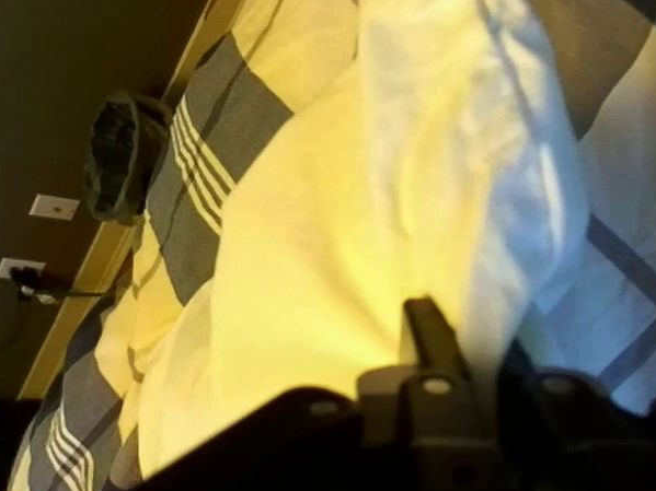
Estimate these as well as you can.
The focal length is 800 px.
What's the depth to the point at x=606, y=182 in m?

0.343 m

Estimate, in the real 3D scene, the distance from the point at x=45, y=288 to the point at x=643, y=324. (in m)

2.040 m

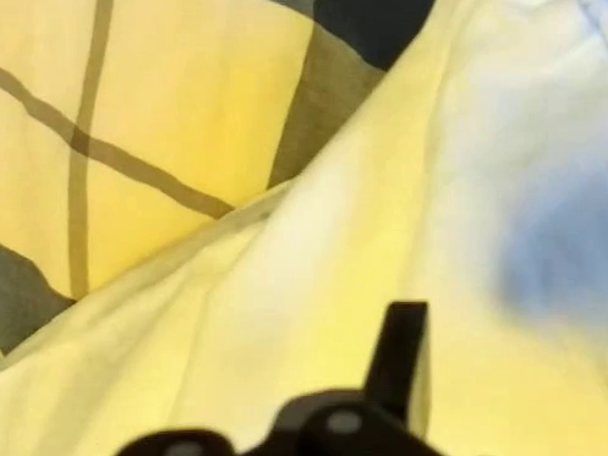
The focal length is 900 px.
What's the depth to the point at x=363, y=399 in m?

0.122 m

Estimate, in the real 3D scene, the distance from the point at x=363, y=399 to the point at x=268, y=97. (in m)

0.185 m

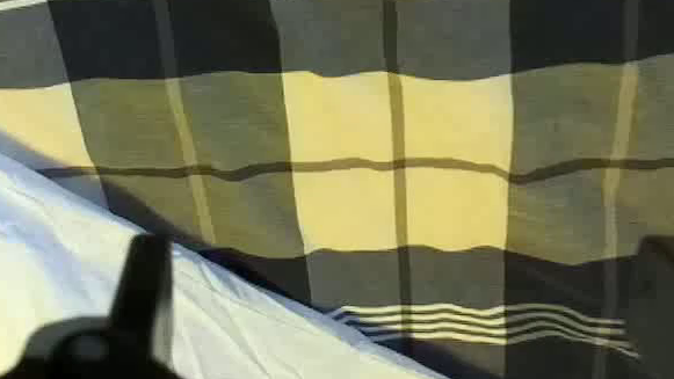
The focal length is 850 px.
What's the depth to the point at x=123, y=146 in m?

0.617 m

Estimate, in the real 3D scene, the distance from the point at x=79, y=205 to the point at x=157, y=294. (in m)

0.522 m

